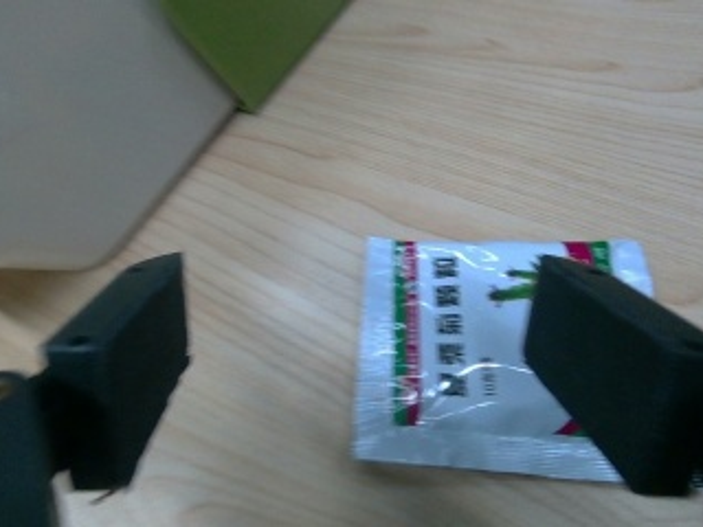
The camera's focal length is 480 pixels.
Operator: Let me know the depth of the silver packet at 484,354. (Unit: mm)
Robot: 135
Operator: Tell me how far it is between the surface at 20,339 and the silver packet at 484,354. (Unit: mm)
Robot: 148
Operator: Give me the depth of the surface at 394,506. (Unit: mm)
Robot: 121
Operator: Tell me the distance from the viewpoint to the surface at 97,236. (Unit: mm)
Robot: 155
